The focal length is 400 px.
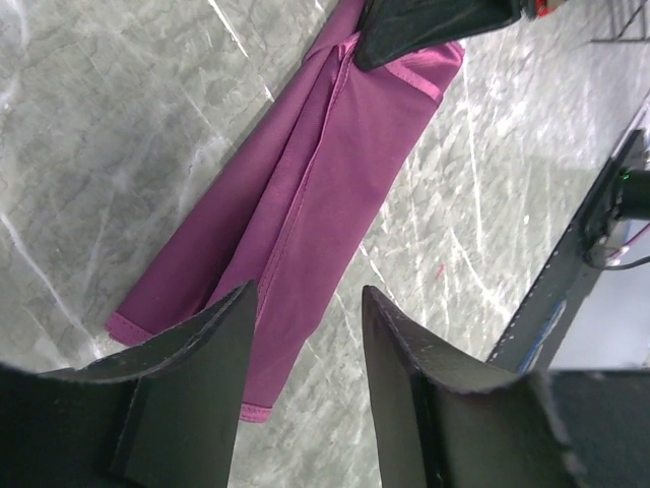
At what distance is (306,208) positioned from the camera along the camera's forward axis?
0.673ft

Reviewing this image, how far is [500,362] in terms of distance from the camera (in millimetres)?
392

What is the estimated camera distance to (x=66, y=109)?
14.8cm

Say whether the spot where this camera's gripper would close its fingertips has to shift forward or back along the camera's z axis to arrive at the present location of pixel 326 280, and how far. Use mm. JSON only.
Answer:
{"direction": "forward", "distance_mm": 71}

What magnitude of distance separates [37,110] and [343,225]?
14.6 centimetres

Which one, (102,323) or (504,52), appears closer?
(102,323)

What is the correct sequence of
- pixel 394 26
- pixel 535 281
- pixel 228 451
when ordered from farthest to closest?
1. pixel 535 281
2. pixel 394 26
3. pixel 228 451

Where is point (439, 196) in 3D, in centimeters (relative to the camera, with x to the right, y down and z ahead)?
(8.5, -3.7, 29.4)

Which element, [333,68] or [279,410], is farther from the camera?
[279,410]

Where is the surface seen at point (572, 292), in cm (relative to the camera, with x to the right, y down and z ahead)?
(29.9, 5.5, 47.3)

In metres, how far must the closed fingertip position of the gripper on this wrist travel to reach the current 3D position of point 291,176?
0.071

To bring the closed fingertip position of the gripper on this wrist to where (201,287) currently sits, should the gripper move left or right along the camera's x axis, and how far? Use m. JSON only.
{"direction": "left", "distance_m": 0.050}

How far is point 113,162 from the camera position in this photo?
0.526ft

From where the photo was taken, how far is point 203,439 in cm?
9.0

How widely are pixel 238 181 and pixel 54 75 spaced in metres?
0.079

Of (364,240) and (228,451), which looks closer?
(228,451)

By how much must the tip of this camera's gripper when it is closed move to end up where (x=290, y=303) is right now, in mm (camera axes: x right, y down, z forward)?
(-11, 12, 56)

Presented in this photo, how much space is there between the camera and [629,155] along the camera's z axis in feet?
1.660

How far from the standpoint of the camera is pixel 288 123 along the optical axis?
19.6 cm

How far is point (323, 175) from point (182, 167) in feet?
0.232

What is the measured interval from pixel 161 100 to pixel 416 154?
0.552 feet

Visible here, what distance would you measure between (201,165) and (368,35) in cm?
10.5

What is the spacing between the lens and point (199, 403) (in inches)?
3.40

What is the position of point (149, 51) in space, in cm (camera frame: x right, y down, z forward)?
(-7.2, -8.0, 16.2)

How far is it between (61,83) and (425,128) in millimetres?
192

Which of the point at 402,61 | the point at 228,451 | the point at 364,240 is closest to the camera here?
the point at 228,451

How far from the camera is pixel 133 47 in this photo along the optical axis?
0.519 feet
